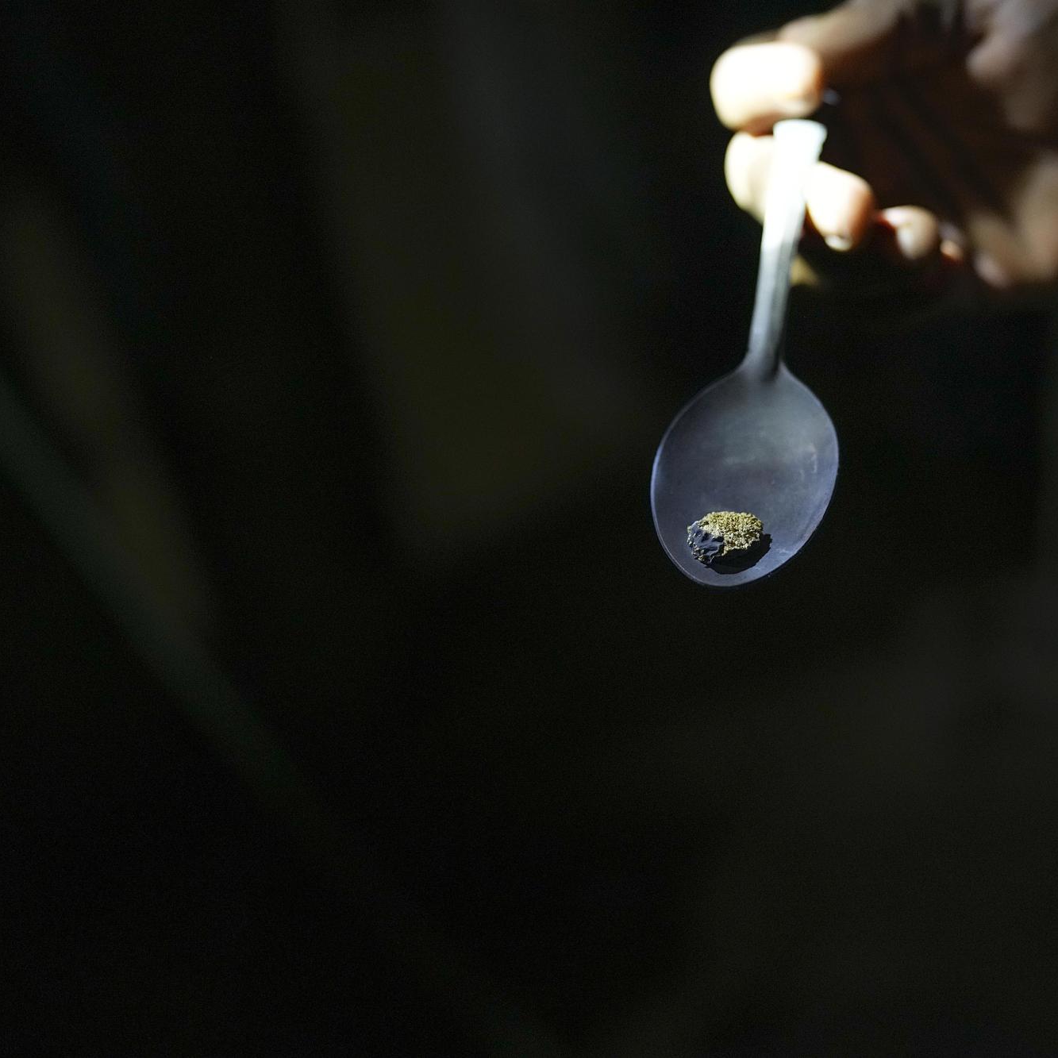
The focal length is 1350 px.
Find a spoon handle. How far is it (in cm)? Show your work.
Pixel: (781, 239)
Edges: (759, 375), (800, 121)
Size in the image = √((800 - 759)² + (375 - 121)²) = 257 px
True size ≈ 5.4 cm
Depth = focal length · true size / size in the image = 1350 · 5.4 / 257 = 28.4 cm
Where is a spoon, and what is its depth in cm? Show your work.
Pixel: (754, 412)
Edges: (722, 586), (805, 123)
Size in the image = √((805 - 722)² + (586 - 123)²) = 470 px
True size ≈ 10.2 cm
Depth = focal length · true size / size in the image = 1350 · 10.2 / 470 = 29.3 cm
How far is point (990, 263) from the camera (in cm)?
34.5
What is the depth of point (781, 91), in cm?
27.8
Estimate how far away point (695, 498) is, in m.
0.295
